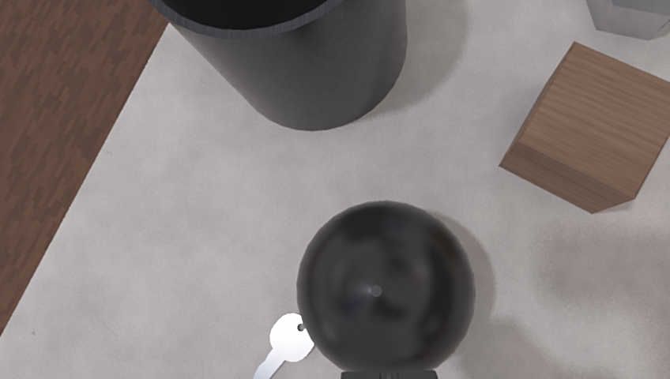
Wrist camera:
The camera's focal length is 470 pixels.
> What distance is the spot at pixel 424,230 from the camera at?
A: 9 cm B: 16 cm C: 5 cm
B
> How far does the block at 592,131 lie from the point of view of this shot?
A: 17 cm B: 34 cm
A
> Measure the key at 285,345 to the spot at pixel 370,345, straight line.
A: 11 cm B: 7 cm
B
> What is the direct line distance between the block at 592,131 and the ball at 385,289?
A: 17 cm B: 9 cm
B
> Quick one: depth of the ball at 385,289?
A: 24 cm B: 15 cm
B
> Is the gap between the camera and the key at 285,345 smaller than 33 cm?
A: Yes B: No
A
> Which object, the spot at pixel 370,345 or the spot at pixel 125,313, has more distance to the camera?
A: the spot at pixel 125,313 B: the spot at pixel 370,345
A
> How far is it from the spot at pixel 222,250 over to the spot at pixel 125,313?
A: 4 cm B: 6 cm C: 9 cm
B
